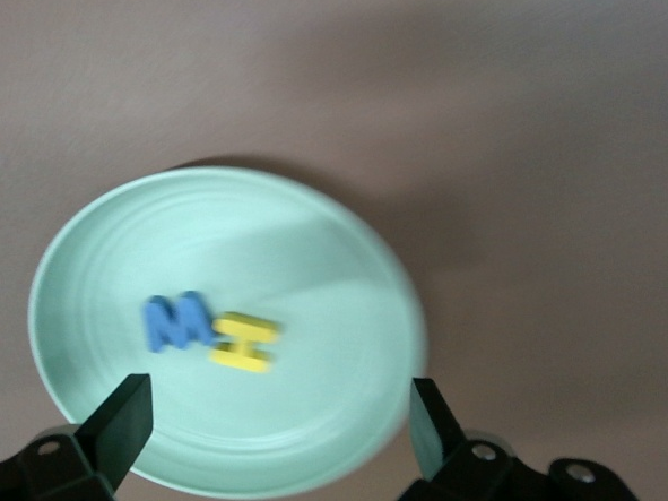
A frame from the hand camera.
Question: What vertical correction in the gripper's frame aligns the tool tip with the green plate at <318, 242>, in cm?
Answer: up 5.3

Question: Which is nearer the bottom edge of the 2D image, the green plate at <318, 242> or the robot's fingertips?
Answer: the robot's fingertips

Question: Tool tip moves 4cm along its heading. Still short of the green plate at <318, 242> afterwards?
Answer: yes

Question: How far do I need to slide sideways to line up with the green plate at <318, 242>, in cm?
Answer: right 1.4

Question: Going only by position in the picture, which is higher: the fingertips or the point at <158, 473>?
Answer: the fingertips

